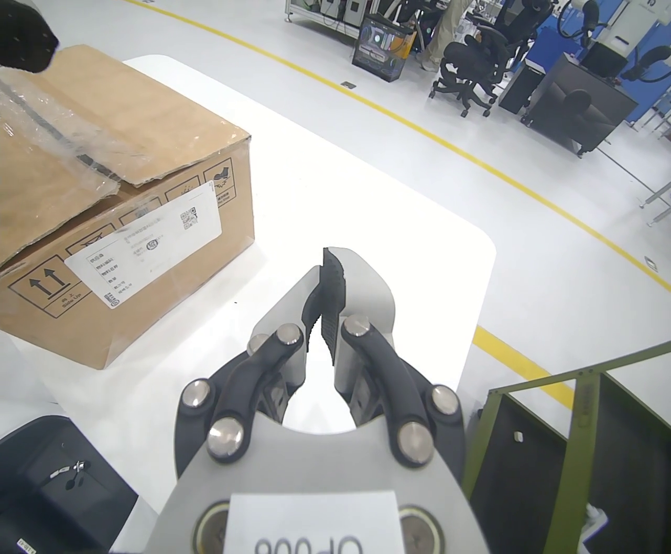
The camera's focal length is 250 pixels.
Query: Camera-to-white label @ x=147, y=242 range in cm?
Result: 21.2 centimetres
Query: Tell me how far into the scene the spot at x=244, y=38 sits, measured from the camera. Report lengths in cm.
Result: 233.8 centimetres
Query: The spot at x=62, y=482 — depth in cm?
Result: 44.4 centimetres
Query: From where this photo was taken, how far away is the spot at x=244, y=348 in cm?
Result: 29.7 centimetres
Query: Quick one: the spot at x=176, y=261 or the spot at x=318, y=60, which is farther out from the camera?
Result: the spot at x=318, y=60
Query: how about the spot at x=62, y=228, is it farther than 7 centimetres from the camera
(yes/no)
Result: yes
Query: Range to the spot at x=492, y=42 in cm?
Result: 209.5 centimetres
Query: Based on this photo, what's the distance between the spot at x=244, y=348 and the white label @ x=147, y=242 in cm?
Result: 15.4 centimetres
